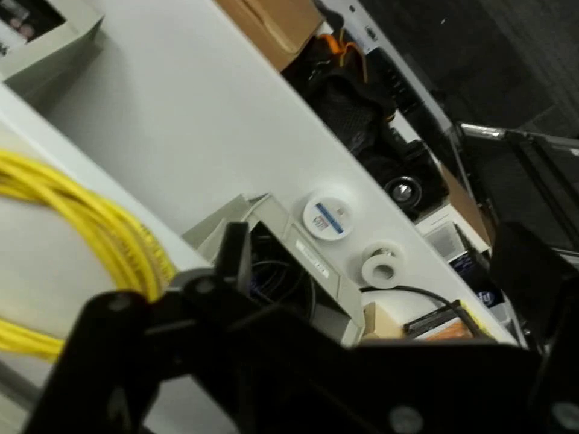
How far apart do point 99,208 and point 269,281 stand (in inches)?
13.81

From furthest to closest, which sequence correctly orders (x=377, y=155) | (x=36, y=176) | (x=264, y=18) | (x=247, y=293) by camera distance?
(x=377, y=155) → (x=264, y=18) → (x=36, y=176) → (x=247, y=293)

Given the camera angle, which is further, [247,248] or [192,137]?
[192,137]

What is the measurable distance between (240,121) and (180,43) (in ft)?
0.336

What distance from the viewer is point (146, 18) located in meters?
0.468

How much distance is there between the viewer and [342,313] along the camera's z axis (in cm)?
52.7

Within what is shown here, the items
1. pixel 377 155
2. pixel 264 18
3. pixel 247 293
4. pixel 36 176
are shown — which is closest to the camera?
pixel 247 293

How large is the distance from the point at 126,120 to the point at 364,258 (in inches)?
13.23

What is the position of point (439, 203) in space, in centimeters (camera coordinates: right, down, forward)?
(26.3, -2.4, 77.0)

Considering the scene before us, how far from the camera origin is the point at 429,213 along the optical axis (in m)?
0.777

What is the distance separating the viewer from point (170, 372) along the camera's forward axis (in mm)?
115

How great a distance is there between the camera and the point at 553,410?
0.067 m

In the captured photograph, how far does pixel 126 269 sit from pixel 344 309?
36.4 centimetres

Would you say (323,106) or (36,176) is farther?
(323,106)

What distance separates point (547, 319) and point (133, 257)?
0.513 feet

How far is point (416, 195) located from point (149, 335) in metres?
0.696

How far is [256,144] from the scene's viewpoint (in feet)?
1.712

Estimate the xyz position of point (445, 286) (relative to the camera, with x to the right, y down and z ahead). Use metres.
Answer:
(0.211, 0.094, 0.593)

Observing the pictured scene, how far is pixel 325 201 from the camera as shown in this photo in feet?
1.709

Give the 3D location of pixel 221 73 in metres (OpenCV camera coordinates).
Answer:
(-0.074, -0.156, 0.485)

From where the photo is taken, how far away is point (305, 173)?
532mm

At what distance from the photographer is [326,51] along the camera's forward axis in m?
0.642

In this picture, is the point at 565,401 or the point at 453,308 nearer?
the point at 565,401
